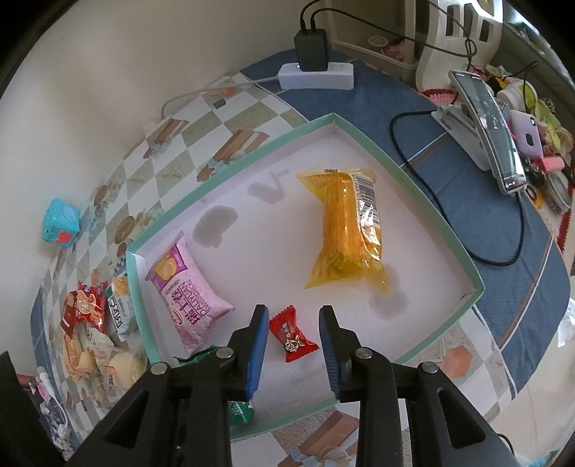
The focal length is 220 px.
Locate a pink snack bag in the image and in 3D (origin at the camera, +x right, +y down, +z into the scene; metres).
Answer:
[187, 298], at (-0.086, 0.038, 0.167)

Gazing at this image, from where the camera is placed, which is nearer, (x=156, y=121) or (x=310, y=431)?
(x=310, y=431)

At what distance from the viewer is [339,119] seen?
0.203 meters

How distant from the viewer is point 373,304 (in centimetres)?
17.3

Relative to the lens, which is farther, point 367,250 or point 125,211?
point 125,211

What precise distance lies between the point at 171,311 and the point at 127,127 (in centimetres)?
40.4

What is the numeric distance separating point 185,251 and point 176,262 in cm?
1.9

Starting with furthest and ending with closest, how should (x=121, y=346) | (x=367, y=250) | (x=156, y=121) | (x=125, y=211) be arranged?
(x=156, y=121) > (x=125, y=211) > (x=121, y=346) > (x=367, y=250)

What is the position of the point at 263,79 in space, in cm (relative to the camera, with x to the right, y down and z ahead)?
(-4.7, -29.1, 28.6)

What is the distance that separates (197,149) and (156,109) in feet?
0.652

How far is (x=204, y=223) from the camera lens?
0.755 ft

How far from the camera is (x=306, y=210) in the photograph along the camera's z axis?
210 mm

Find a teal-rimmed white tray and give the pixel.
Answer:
(423, 194)

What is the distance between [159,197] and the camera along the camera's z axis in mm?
266

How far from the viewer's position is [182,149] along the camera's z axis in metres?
0.287

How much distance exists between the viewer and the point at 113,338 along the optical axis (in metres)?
0.220

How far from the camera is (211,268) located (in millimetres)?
213

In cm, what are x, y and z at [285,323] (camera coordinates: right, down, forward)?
(-0.5, 5.7, 17.2)

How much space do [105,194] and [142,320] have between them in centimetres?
31.6

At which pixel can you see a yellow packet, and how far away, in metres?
(348, 234), 0.145 metres

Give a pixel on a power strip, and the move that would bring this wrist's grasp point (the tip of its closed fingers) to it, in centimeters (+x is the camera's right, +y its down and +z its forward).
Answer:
(316, 74), offset (3.5, -30.0, 11.7)

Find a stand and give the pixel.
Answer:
(465, 133)

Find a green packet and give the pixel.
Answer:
(196,357)
